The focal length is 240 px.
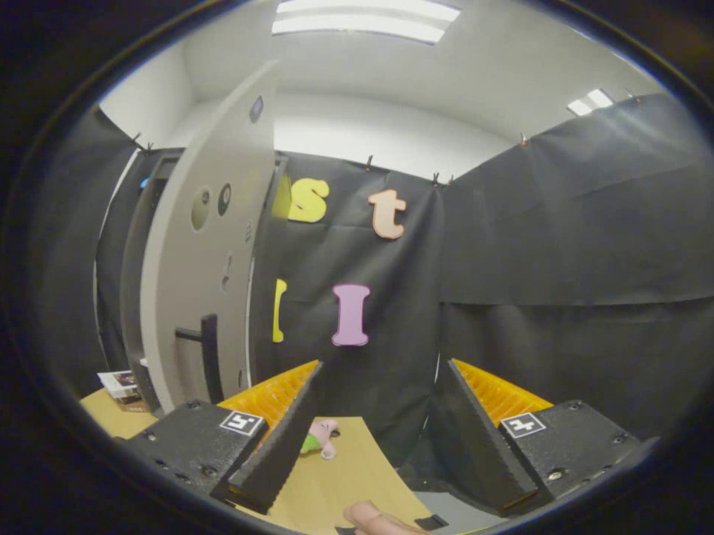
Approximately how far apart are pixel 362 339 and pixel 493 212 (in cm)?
91.4

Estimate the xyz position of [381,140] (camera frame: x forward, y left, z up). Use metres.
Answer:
(1.595, -0.156, 1.102)

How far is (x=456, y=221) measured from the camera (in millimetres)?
1204

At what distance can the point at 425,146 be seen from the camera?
1.647 meters

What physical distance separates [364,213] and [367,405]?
115.9 cm

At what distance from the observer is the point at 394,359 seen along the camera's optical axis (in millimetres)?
1145

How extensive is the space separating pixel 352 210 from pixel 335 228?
0.148m

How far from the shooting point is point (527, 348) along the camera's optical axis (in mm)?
648

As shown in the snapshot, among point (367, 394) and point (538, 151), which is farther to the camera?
point (367, 394)

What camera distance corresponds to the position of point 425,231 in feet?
4.334

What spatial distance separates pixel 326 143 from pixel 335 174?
48.1 centimetres

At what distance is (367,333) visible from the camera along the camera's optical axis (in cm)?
114.9

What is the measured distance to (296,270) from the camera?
1.138 meters

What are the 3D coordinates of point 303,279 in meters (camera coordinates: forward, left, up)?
(1.134, 0.256, -0.065)

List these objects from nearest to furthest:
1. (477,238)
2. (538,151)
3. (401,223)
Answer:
(538,151)
(477,238)
(401,223)

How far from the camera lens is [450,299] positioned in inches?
44.91

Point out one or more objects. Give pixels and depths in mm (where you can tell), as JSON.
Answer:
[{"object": "shoe cabinet door", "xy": [207, 253]}, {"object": "small pink shoe", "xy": [323, 437], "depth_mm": 629}, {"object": "dark handle", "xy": [207, 356]}, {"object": "tan tabletop", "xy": [341, 476]}]
